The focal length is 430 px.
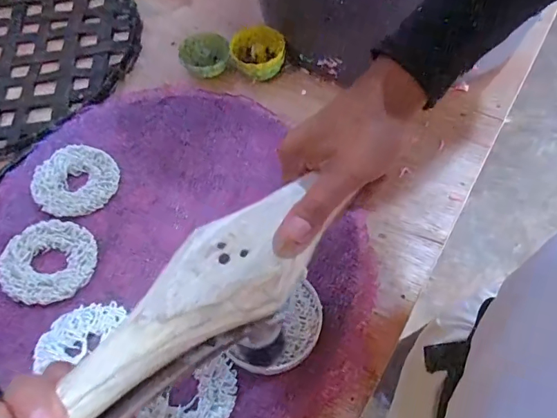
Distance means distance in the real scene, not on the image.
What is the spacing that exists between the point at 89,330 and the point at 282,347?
6.19 inches

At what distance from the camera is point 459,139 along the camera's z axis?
452mm

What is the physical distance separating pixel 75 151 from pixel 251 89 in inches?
7.80

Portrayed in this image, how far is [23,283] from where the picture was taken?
37.6 cm

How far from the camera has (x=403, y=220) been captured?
409 millimetres

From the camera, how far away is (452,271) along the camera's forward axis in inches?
52.50

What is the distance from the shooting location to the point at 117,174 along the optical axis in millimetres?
439

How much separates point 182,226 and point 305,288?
0.132m

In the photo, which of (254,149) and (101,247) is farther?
(254,149)

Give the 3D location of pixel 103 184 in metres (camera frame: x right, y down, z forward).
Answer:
(-0.172, -0.024, 0.432)

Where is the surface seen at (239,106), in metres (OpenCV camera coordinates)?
(-0.042, -0.111, 0.473)

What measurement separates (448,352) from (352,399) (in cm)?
11.3

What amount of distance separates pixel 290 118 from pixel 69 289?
0.272 m

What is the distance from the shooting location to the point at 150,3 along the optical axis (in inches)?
22.74

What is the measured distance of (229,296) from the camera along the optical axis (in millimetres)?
226

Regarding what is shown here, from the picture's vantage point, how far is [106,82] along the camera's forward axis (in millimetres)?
512

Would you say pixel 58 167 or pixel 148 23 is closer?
pixel 58 167

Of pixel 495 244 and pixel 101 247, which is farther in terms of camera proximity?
pixel 495 244

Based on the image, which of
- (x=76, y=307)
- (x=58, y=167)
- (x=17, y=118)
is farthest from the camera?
(x=17, y=118)

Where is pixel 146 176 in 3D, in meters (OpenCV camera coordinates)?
(-0.133, -0.033, 0.439)

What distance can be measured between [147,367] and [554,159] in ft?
5.685

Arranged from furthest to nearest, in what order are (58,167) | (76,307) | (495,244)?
(495,244), (58,167), (76,307)

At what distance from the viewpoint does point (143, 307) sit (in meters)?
0.227
